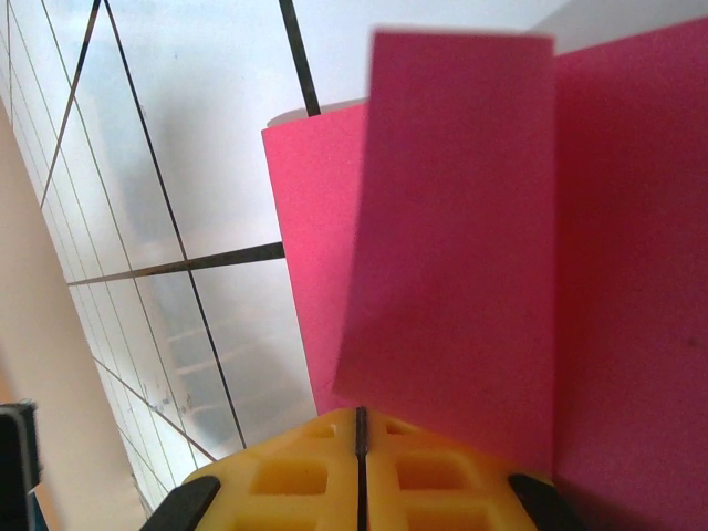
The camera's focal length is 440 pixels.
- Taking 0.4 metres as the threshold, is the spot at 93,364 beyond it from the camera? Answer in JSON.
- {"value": true}
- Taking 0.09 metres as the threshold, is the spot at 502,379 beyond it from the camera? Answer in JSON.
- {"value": false}
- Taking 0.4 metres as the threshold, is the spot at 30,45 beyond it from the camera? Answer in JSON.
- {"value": false}
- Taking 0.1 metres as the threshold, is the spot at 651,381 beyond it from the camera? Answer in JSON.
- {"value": false}
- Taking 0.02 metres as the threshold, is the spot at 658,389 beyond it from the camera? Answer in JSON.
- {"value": true}
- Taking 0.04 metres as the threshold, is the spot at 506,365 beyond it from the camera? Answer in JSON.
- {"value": true}
